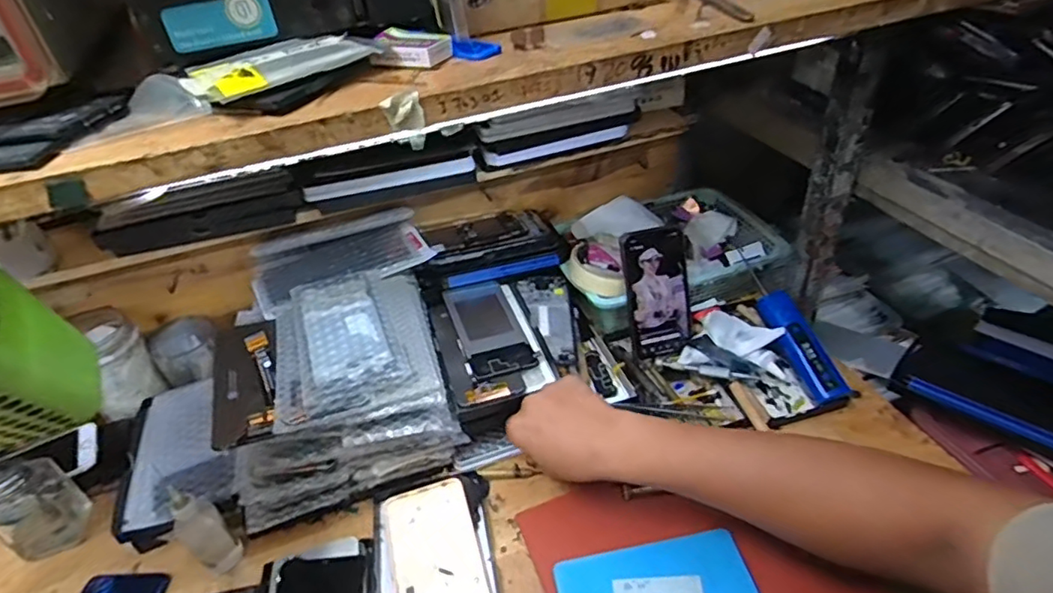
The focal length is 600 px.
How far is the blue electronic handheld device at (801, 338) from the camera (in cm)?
65.6
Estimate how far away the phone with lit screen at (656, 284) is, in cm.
68.0
